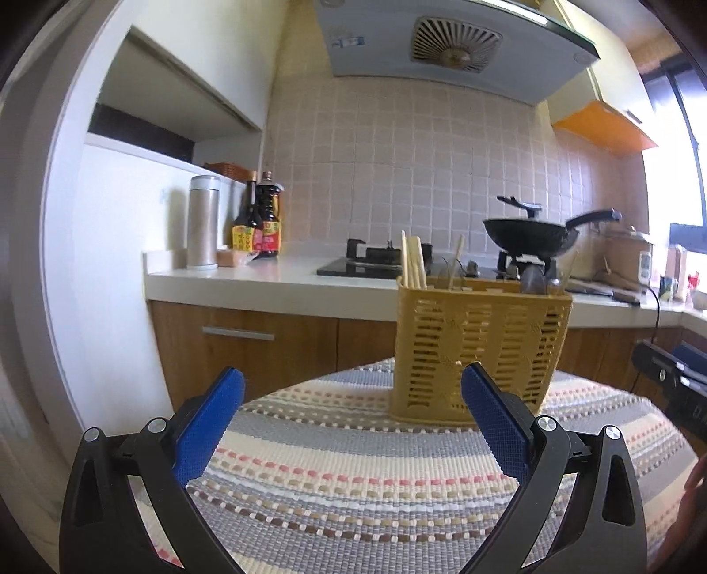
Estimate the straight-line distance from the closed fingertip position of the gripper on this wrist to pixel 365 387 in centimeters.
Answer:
21.9

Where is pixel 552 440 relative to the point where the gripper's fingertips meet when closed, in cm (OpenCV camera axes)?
(5.7, 0.7, -7.8)

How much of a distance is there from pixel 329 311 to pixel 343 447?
0.219m

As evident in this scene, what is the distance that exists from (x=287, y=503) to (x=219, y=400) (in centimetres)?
13.9

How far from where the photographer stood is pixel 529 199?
89.0cm

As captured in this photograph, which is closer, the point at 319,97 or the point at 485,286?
the point at 485,286

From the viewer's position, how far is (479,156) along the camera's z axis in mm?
878

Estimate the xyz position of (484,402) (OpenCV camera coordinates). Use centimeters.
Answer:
(4.9, 4.1, 8.7)

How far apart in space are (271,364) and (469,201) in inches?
34.78

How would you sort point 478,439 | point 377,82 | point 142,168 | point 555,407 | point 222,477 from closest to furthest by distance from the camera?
point 222,477, point 478,439, point 555,407, point 142,168, point 377,82

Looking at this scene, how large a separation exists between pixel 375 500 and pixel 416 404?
0.115 meters

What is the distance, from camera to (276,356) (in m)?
0.446

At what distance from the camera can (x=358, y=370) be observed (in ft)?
1.219

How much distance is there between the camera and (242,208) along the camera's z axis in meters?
0.746

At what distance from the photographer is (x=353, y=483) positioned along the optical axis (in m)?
0.183

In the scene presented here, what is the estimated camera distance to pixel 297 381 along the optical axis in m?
0.456

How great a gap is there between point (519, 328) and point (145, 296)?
0.616 meters

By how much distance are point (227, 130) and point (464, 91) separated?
3.174 feet

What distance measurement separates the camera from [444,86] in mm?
824

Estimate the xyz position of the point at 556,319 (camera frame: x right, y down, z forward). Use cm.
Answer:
(19.9, 2.6, 21.1)

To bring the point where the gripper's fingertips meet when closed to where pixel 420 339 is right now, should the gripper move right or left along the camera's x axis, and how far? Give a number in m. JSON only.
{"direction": "right", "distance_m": 0.061}

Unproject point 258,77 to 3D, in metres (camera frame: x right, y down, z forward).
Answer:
(-0.357, -0.807, 0.733)

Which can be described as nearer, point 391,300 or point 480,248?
point 391,300

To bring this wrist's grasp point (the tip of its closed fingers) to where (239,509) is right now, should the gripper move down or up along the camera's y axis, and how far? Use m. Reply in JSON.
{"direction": "down", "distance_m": 0.129}

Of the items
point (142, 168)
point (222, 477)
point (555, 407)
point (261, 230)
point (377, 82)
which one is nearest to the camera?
point (222, 477)

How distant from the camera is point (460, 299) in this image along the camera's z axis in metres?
0.223

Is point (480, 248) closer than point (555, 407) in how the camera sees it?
No
